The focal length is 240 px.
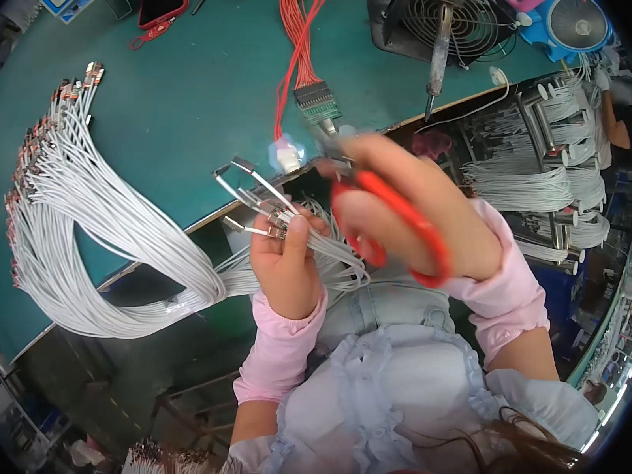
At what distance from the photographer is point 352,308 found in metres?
0.364

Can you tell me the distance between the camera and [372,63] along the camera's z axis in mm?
208

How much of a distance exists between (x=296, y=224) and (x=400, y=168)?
11.5 centimetres

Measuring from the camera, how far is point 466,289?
6.16 inches

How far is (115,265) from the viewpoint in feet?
0.702

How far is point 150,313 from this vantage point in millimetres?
299

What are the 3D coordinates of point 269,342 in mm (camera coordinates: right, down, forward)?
(-51, 121, 254)

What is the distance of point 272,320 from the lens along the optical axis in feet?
0.768

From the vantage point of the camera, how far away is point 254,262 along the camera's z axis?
0.224 m

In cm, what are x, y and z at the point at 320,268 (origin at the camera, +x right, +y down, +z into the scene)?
(0.7, 5.1, 39.8)

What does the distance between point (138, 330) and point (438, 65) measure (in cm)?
49.1

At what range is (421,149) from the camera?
927 millimetres

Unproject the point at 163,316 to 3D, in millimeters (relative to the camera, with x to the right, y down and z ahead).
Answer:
(-237, 128, 311)

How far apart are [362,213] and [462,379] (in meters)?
0.209

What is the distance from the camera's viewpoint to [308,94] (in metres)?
0.204
